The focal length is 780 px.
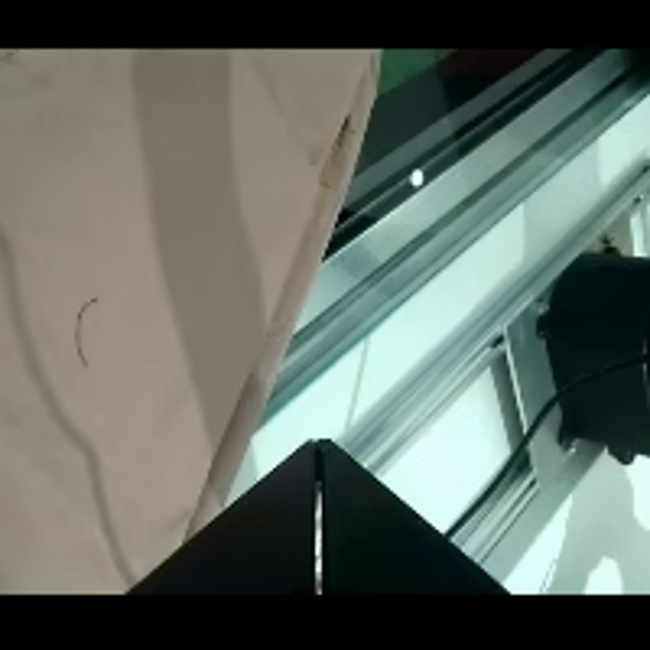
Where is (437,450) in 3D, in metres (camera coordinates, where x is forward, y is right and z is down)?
(0.491, 0.070, 0.078)

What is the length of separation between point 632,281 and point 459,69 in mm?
174

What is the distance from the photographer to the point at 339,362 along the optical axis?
0.423 metres

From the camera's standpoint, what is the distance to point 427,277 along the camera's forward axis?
1.518 ft

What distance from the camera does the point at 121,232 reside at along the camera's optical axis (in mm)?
312

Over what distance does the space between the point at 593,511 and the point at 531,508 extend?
0.075 metres

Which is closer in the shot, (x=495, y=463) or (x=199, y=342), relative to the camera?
(x=199, y=342)

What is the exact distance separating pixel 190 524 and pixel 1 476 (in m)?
0.098

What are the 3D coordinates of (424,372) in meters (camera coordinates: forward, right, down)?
(0.475, 0.060, 0.029)

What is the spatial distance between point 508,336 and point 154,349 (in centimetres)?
26.0

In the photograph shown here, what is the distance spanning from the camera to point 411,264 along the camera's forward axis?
45.2cm

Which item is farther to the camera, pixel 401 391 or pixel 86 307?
pixel 401 391

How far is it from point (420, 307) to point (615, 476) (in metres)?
0.269

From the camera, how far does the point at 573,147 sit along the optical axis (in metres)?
0.557

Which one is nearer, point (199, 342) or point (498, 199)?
point (199, 342)

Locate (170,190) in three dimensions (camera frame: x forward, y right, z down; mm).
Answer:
(325, -65, -56)

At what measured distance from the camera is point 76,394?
30.9 centimetres

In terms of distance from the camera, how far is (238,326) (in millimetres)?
362

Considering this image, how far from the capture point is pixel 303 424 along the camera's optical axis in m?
0.410

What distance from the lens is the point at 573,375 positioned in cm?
52.6

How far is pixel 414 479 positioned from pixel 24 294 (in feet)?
0.906
